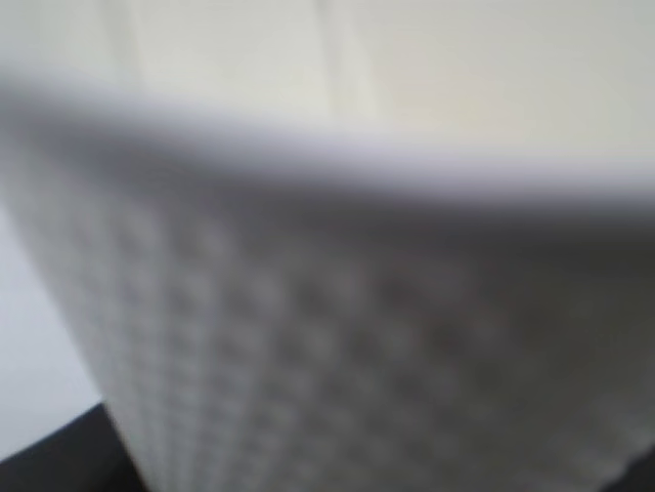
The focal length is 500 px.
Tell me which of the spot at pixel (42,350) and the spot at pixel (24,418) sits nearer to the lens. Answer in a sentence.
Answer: Checking the spot at pixel (42,350) against the spot at pixel (24,418), the one with less depth is the spot at pixel (24,418).
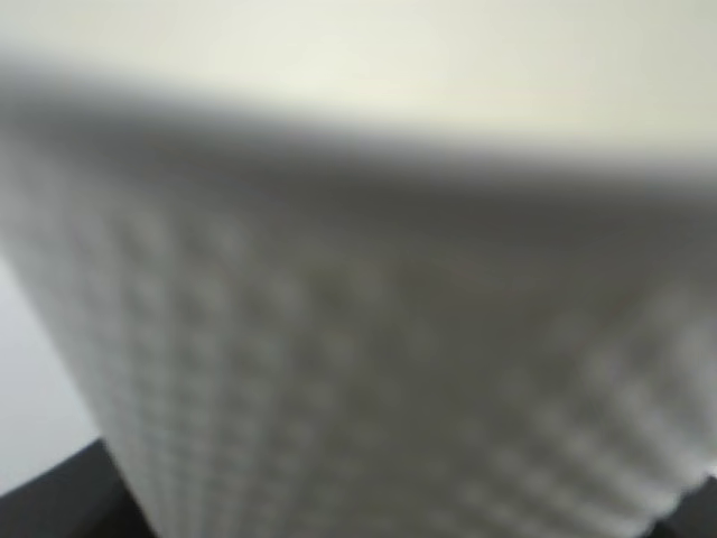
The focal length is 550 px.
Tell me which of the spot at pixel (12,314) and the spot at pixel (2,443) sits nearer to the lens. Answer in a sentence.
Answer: Checking the spot at pixel (12,314) against the spot at pixel (2,443), the one with less depth is the spot at pixel (2,443).
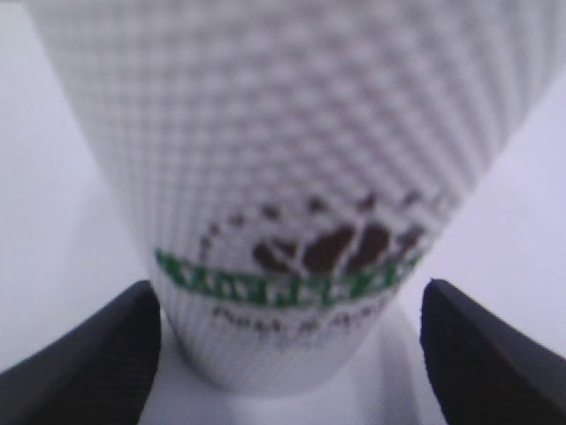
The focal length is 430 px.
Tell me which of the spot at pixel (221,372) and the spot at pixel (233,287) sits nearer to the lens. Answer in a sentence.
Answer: Checking the spot at pixel (221,372) against the spot at pixel (233,287), the one with less depth is the spot at pixel (233,287).
